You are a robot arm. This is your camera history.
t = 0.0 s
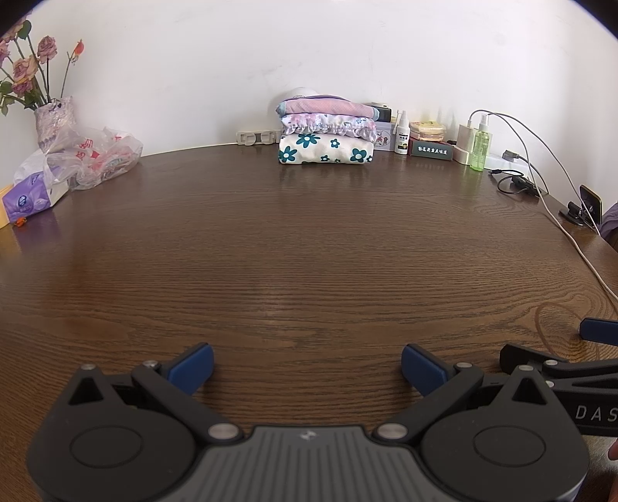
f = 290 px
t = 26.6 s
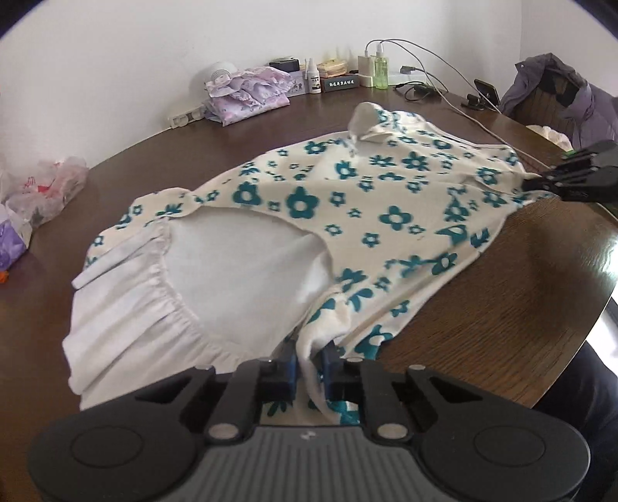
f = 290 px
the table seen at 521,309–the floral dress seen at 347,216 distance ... 16.8 centimetres.
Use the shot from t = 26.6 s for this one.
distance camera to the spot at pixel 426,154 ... 31.0 centimetres.
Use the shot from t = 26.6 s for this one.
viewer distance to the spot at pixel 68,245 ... 32.6 centimetres.
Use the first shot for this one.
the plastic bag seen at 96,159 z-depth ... 45.8 centimetres.
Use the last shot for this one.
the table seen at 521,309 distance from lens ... 17.9 centimetres.
